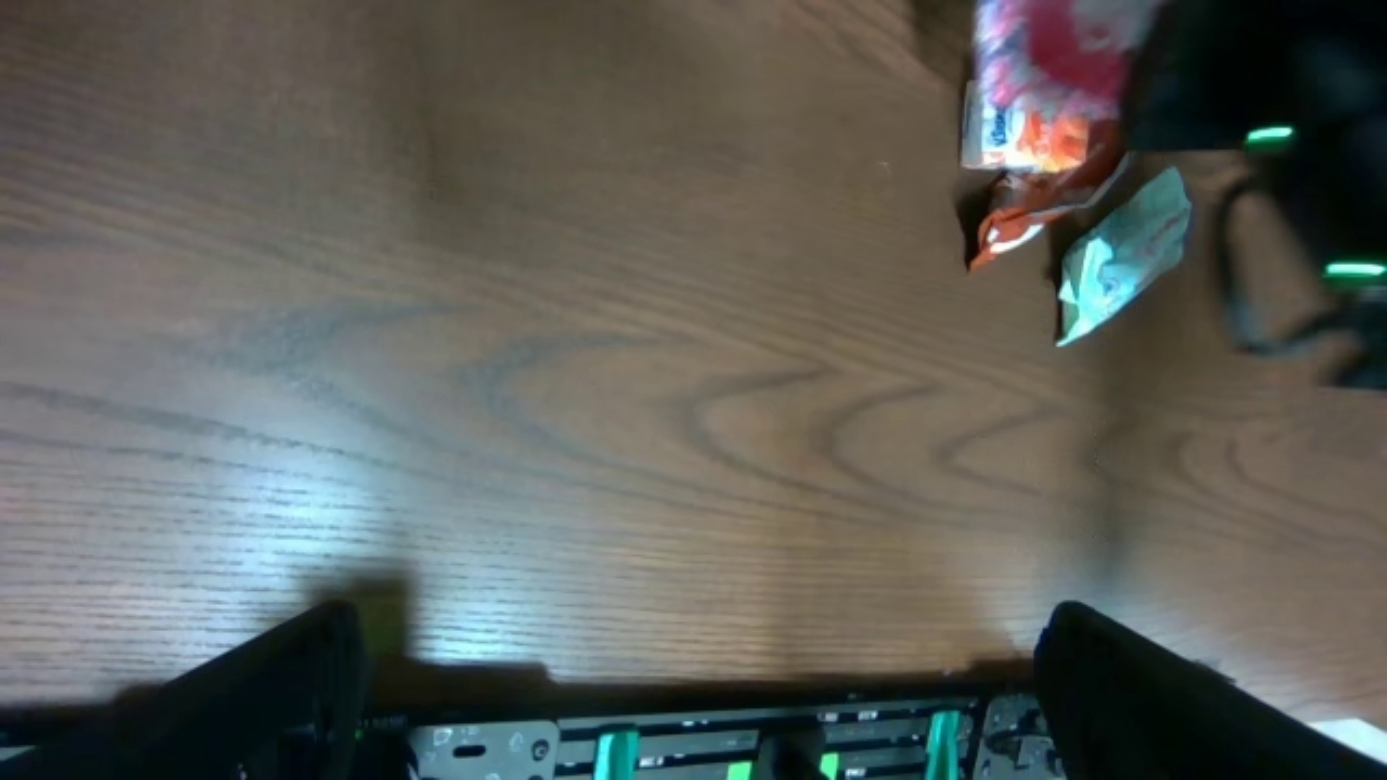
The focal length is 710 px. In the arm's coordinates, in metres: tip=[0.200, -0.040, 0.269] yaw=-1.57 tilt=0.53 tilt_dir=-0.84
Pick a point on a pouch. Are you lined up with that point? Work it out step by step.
Pouch: pixel (1052, 89)
Spot straight below the gripper: (470, 399)
Offset right in the image: about 0.308 m
Offset up in the image: about 0.170 m
Image right, in the arm's axes = (cos(yaw), sin(yaw)) = (cos(-1.57), sin(-1.57)) = (0.001, -1.000)
Image up, in the arm's axes = (-sin(yaw), cos(yaw)) = (1.000, 0.001)
Move = offset right * image right + offset up * image up = 0.308 * (0.001, -1.000) + 0.170 * (1.000, 0.001) = (0.170, -0.308) m
New position = tip + move = (0.200, -0.040) + (0.170, -0.308) = (0.370, -0.348) m
Distance to move = sqrt(0.170^2 + (-0.308)^2) = 0.352 m
Lined up (within 0.02 m)? 0.352 >= 0.02, so no
